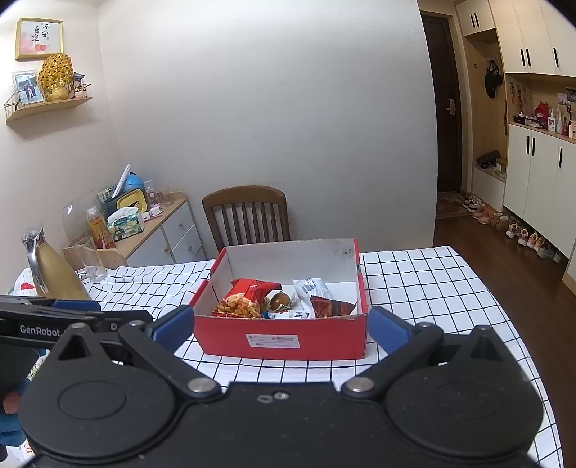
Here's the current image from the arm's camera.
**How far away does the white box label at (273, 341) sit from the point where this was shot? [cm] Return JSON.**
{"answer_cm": 38.6}

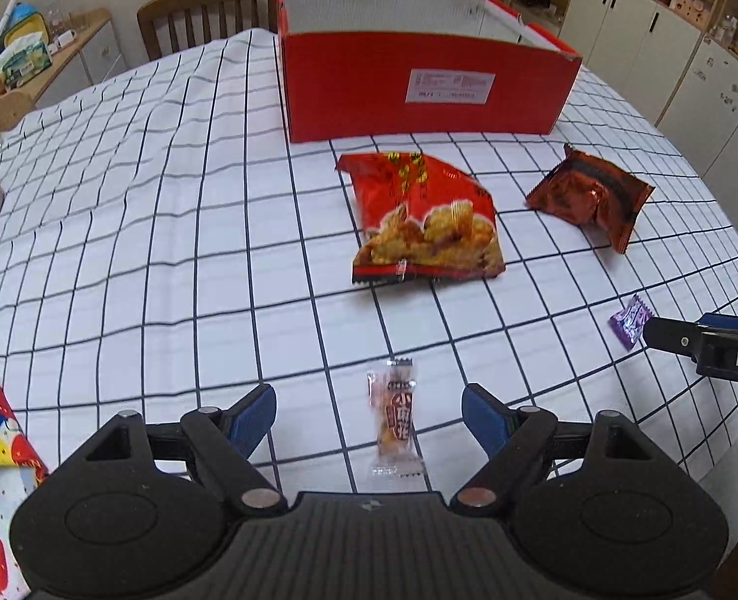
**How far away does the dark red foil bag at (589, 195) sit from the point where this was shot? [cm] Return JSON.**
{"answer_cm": 24.2}

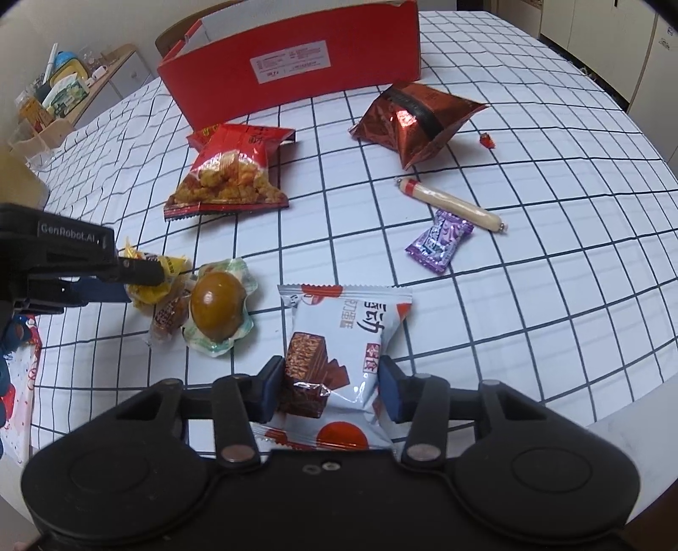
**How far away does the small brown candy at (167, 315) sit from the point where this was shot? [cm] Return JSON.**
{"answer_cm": 20.9}

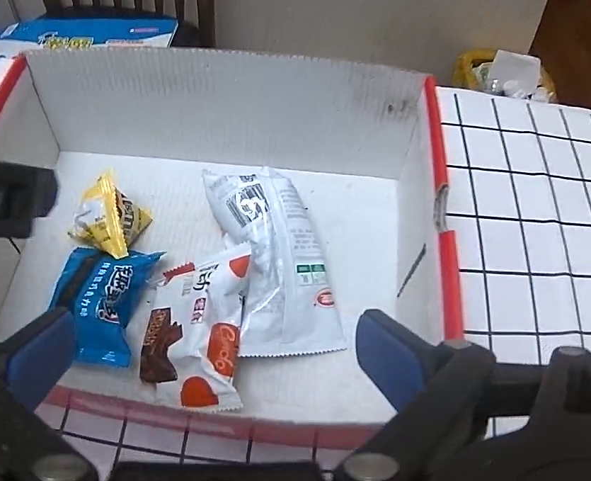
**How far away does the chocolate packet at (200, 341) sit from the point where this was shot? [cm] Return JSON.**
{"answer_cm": 27.2}

